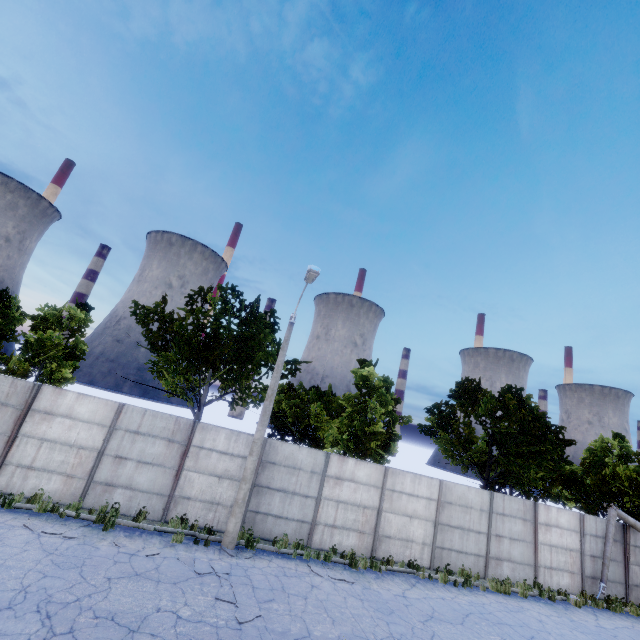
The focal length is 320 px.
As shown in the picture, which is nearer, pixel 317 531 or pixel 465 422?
pixel 317 531

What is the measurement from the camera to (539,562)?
51.6 ft

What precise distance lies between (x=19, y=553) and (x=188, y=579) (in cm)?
424

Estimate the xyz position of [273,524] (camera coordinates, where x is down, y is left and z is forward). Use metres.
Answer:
(8.29, 1.88, 12.97)

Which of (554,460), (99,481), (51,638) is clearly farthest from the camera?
(554,460)

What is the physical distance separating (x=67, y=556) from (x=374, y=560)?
1113cm

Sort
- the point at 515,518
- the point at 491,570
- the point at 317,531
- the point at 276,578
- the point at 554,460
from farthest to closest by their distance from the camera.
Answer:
the point at 554,460, the point at 515,518, the point at 491,570, the point at 317,531, the point at 276,578

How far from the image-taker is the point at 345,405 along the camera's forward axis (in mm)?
17219

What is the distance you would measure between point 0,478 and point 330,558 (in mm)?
12111

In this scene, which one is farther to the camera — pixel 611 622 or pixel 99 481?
pixel 611 622

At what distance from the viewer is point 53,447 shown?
11.6 m

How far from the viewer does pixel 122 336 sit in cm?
7806

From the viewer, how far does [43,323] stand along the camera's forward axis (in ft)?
53.1

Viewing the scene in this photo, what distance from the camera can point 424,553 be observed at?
1430 centimetres

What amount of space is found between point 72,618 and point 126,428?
6.63 m

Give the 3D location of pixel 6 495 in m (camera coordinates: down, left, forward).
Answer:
(6.02, 10.76, 10.98)

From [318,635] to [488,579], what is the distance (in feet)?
36.8

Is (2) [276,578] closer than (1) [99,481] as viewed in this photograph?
Yes

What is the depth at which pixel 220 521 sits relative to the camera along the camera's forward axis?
12.5m

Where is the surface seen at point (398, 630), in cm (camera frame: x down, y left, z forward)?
(875, -221, 902)

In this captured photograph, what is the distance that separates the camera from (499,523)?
1571 centimetres

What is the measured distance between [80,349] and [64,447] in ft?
25.1

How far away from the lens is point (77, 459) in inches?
463
